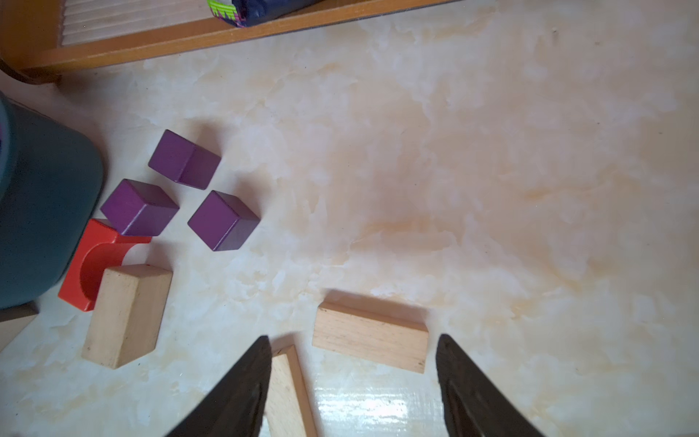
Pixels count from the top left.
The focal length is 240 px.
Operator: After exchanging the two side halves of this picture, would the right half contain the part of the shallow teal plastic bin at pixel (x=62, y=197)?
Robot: yes
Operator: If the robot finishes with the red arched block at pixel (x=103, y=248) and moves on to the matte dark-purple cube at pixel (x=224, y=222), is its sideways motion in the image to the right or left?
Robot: right
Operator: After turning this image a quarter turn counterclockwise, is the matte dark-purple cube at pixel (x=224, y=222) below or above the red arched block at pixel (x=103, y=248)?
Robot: above
